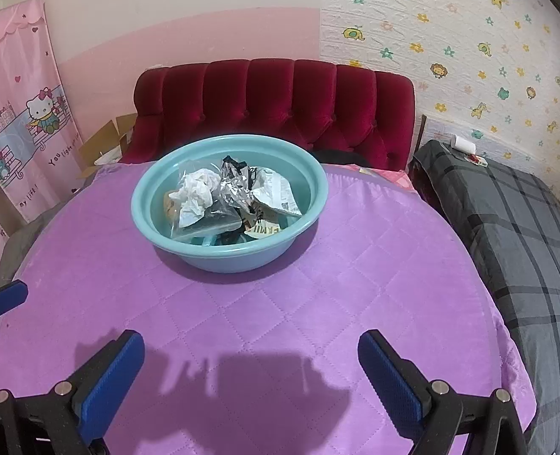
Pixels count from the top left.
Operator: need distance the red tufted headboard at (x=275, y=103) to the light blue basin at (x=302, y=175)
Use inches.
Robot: 28.6 inches.
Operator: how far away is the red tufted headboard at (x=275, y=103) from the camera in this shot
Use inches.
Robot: 38.4 inches.
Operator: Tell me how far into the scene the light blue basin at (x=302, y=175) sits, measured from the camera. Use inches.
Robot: 15.4 inches.
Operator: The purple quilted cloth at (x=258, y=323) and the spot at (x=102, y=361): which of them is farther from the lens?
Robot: The purple quilted cloth at (x=258, y=323).
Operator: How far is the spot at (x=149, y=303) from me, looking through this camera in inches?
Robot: 12.0 inches.
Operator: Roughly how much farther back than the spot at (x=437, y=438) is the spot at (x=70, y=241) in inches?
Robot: 12.7 inches.
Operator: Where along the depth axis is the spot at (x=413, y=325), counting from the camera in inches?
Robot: 11.3 inches.
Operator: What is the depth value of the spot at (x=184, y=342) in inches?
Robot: 10.7 inches.
